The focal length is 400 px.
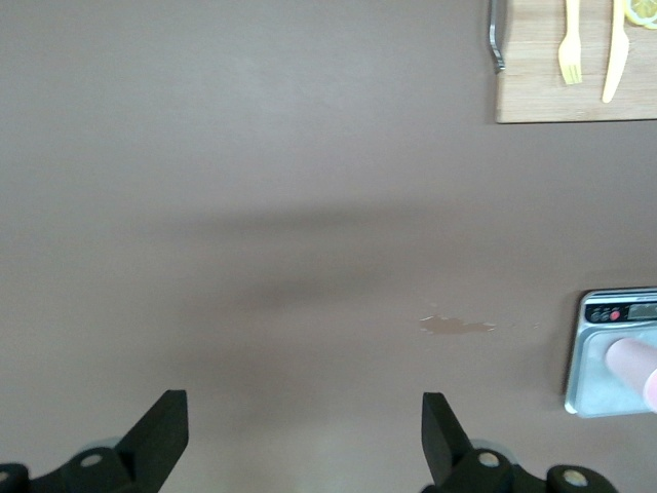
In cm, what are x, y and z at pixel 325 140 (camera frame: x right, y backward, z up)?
(-0.7, -49.5, 13.8)

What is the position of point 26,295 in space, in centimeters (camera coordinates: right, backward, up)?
(-40.0, -51.6, -5.8)

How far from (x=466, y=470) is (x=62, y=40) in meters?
0.557

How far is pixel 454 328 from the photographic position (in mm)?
584

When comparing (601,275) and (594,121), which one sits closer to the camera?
(594,121)

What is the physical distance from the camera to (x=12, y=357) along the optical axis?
538 mm

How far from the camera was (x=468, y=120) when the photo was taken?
1.652 feet

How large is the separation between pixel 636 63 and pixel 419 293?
15.85 inches

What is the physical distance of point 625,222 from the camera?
56.2cm

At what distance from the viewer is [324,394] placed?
59.7 centimetres

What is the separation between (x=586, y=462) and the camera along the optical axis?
68.2cm

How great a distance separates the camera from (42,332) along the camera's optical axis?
53.1 cm

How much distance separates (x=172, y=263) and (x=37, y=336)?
21.4 cm

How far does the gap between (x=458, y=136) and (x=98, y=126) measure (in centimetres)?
44.1

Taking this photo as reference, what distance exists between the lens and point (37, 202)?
1.591 ft

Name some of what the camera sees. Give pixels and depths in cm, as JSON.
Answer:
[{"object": "scale", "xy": [601, 361], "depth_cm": 58.6}]

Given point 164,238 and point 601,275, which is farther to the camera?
point 601,275

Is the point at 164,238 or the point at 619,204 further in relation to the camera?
the point at 619,204
